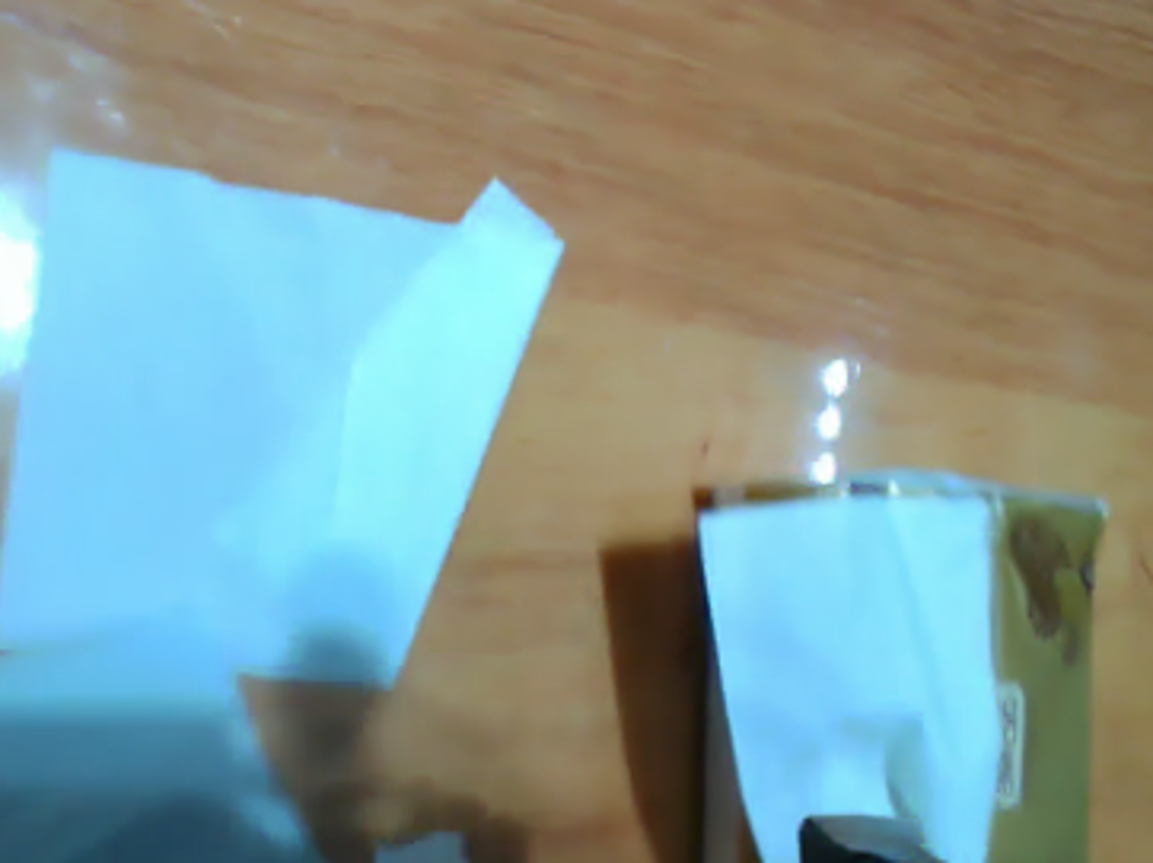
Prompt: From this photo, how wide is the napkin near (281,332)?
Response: Approx. 0.12 metres

